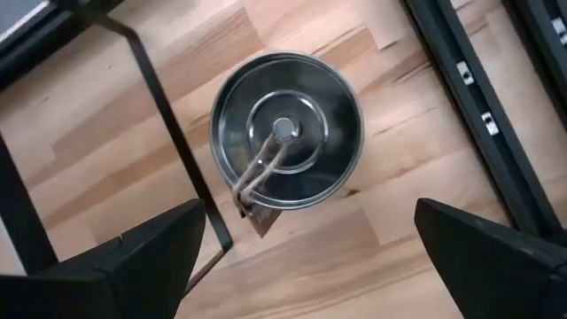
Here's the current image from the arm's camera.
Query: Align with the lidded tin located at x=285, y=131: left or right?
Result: The lidded tin located at x=285, y=131? left.
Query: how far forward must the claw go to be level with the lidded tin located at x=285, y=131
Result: 4.1 cm ahead.
